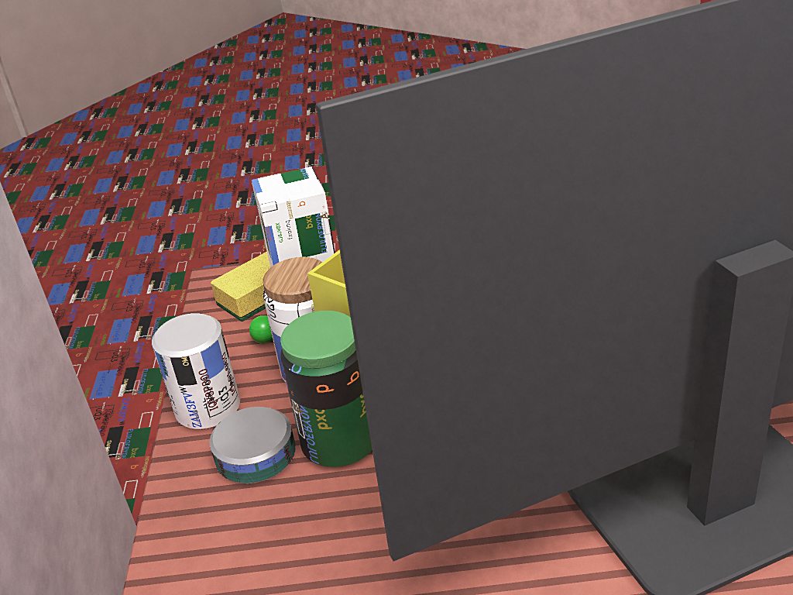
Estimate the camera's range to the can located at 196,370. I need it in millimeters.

959

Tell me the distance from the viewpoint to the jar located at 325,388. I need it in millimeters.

874

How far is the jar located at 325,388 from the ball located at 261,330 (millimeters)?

252

